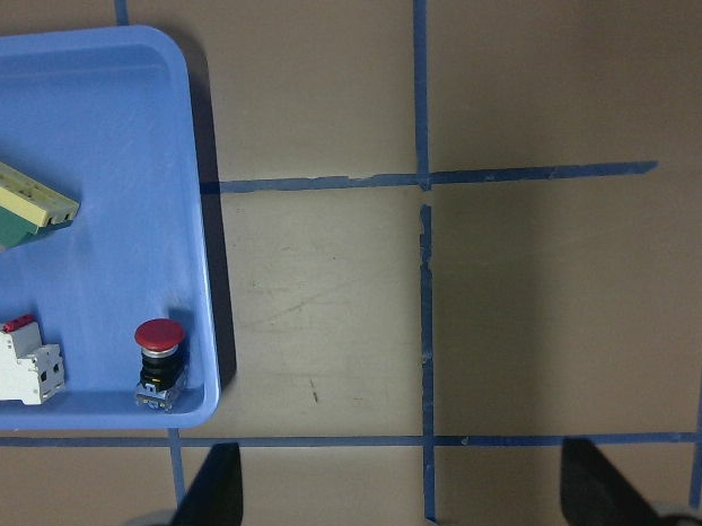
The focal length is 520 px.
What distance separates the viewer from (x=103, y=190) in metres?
0.456

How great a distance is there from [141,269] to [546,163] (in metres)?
0.358

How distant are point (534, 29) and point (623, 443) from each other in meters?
0.362

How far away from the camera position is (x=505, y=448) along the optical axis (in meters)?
0.475

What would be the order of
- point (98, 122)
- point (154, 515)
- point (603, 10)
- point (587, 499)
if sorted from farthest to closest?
point (154, 515) > point (98, 122) > point (603, 10) > point (587, 499)

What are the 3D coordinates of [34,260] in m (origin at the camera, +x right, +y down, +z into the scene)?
(-0.285, -0.003, 0.474)

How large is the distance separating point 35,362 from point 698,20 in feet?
1.990

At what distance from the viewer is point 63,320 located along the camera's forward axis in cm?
48.4

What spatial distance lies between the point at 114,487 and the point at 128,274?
0.217 meters

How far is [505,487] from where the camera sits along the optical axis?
483 millimetres

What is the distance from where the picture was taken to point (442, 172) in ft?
1.411

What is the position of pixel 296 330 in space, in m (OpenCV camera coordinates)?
(-0.049, 0.060, 0.468)

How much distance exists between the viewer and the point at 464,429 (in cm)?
47.4

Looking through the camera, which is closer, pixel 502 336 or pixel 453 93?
pixel 453 93

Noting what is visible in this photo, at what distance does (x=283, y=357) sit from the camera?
18.67 inches

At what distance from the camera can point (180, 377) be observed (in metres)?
0.465

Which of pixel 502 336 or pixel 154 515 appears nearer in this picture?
pixel 502 336

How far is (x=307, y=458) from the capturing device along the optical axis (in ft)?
1.616

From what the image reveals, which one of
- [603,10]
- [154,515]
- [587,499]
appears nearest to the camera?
[587,499]

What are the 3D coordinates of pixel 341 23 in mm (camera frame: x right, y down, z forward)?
(-8, -189, 413)

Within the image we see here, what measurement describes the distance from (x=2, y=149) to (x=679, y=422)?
639mm

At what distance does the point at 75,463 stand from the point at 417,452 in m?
0.333

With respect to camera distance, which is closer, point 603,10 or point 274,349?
point 603,10
